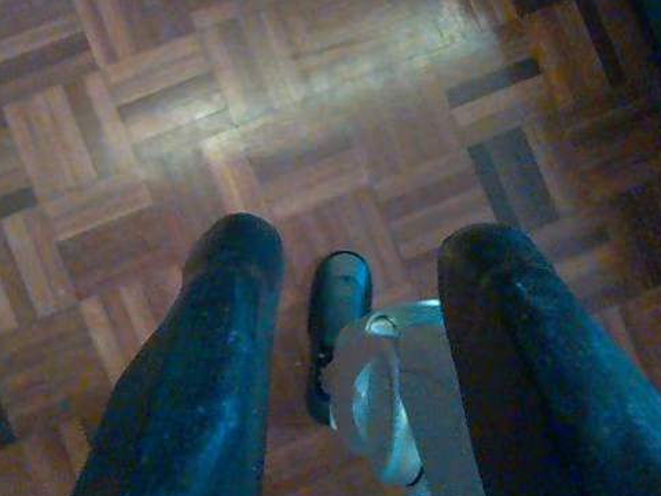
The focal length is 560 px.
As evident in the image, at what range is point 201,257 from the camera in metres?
0.08

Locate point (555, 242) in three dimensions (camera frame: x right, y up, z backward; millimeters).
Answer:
(279, 7, -684)

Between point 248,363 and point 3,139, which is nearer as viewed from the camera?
point 248,363

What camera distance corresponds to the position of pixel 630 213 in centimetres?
68.6

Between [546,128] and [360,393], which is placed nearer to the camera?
[360,393]

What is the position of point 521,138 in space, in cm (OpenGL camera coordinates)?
(23.6, 13.6, -67.6)

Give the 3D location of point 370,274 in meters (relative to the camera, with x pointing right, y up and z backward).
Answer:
(0.048, -0.031, -0.670)

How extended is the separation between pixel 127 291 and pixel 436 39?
1.584 ft

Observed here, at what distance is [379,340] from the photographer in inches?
12.84

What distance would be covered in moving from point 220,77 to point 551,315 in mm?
642

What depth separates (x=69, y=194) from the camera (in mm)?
647

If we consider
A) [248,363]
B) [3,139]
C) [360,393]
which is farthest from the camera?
[3,139]

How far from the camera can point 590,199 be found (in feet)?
2.25

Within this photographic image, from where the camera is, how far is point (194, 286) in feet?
0.24

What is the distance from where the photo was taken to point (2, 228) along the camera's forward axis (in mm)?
647

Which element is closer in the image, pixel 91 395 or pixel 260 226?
pixel 260 226

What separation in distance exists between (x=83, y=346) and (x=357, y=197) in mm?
373

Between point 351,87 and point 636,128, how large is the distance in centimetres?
35.9

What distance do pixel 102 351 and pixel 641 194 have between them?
683mm

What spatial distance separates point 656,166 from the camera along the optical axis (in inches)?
26.83

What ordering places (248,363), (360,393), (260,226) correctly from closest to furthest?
(248,363) → (260,226) → (360,393)

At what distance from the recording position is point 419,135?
67.2 cm

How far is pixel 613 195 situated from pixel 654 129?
96 mm
